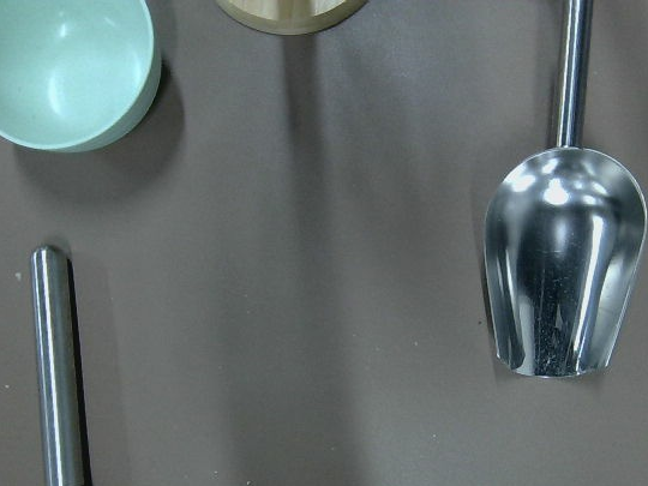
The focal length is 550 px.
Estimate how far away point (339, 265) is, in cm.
39.0
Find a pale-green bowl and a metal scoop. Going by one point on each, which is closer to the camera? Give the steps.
Pale-green bowl: pixel (61, 72), depth ~ 40.9 cm
Metal scoop: pixel (565, 222), depth ~ 34.4 cm
Depths: 34.4 < 40.9
Closer to the camera: metal scoop
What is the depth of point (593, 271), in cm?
34.3
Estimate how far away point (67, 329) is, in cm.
39.6
